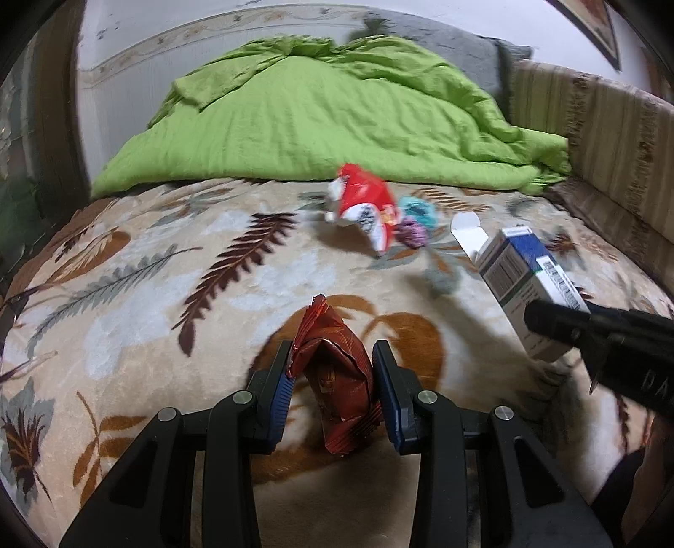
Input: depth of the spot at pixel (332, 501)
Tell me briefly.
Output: About 3 in.
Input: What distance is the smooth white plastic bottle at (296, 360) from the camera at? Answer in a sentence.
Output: I can't answer that: there isn't a smooth white plastic bottle in the photo.
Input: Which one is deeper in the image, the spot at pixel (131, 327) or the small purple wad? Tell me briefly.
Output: The small purple wad, by depth.
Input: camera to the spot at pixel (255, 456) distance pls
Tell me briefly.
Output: Approximately 4 in.
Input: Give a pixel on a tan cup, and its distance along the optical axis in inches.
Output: I can't see the tan cup here.
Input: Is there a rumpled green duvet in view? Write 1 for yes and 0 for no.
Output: 1
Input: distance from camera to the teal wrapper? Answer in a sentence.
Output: It's roughly 12 in from the lens.
